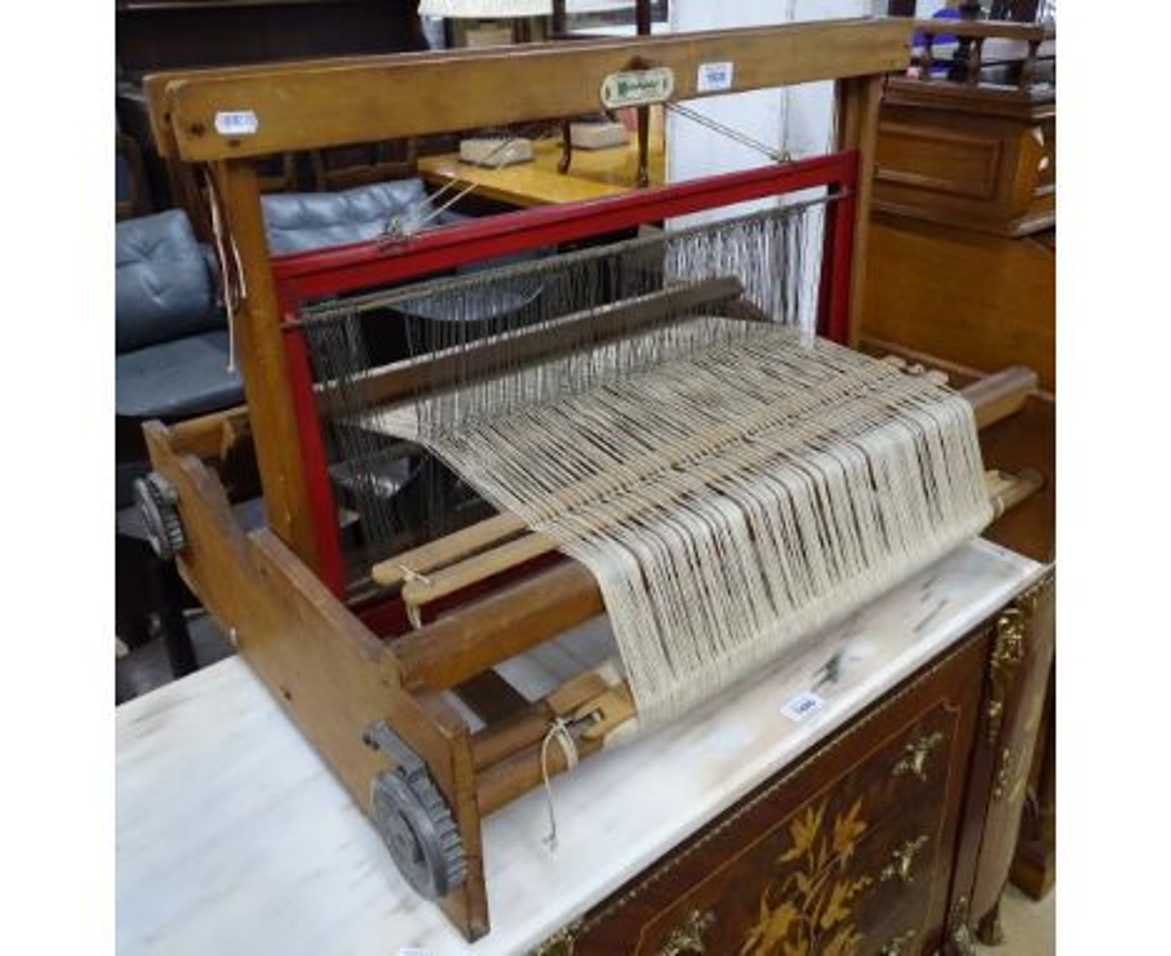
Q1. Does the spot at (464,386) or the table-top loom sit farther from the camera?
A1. the spot at (464,386)

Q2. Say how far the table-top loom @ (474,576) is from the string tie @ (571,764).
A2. approximately 0.18 m

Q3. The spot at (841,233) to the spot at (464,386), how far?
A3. approximately 0.49 m

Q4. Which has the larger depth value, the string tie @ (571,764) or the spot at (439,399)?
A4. the spot at (439,399)

